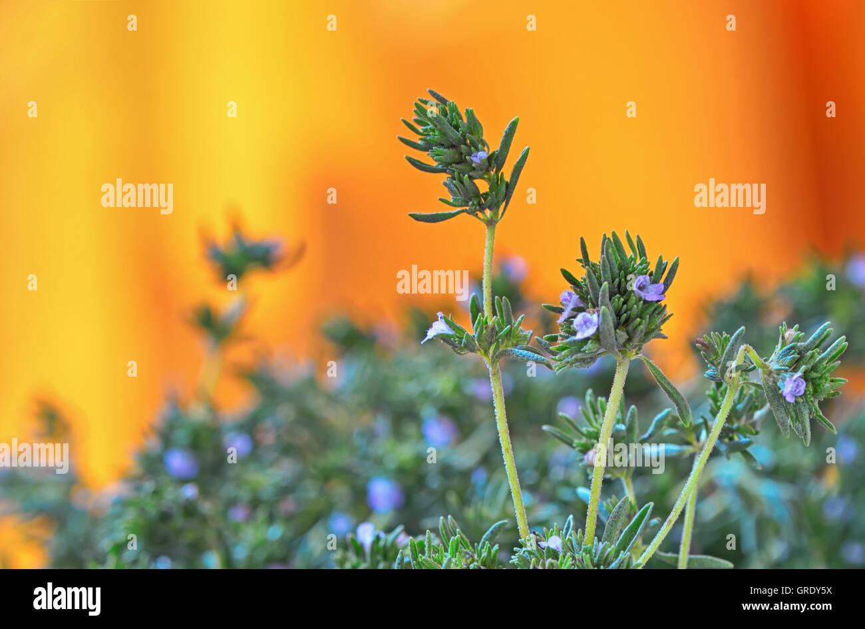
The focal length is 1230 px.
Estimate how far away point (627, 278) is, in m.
0.204
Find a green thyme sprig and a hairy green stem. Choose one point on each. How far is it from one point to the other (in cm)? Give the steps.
Green thyme sprig: pixel (611, 305), depth ≈ 20.2 cm
Hairy green stem: pixel (501, 399), depth ≈ 21.2 cm
Offset across the image ≈ 2.4 cm
Depth offset = 21.2 − 20.2 = 1.0 cm
Distance = √(offset across the image² + depth offset²) = √(2.4² + 1.0²) = 2.6 cm
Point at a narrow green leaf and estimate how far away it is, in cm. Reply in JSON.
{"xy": [669, 391], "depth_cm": 20.8}
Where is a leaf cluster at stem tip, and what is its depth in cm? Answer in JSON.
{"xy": [463, 159], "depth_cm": 21.4}
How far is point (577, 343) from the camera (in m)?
0.204
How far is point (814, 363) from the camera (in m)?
0.205
